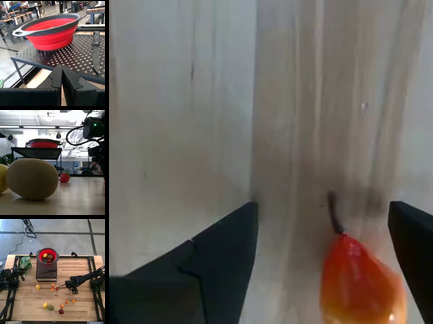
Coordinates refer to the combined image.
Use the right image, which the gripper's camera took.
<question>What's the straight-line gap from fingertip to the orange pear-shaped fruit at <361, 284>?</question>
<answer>1.1 in</answer>
